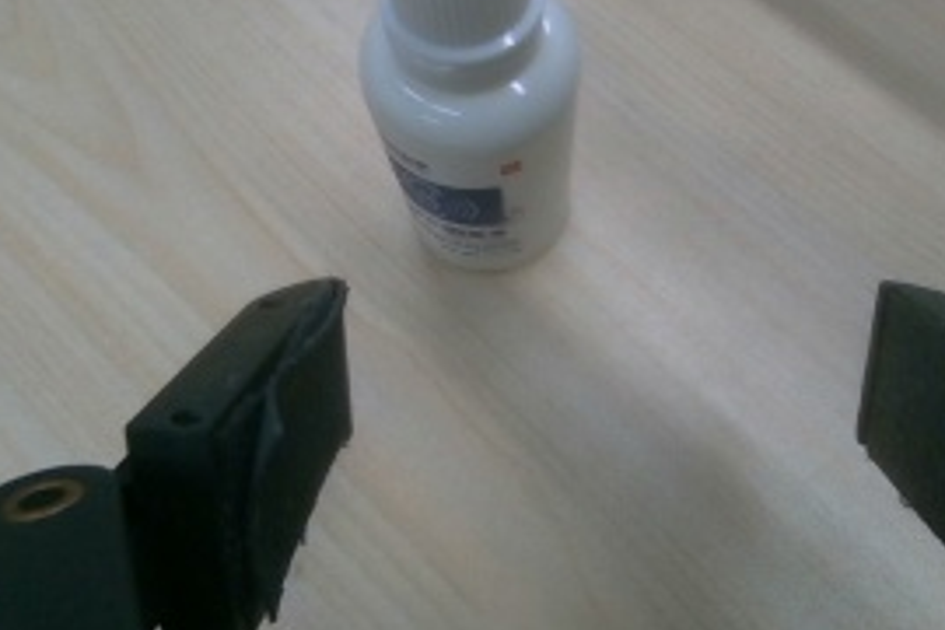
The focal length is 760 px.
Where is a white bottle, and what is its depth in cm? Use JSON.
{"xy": [470, 57], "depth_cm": 8.9}
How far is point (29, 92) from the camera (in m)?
0.156
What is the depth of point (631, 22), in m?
0.162
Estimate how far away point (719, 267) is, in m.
0.144
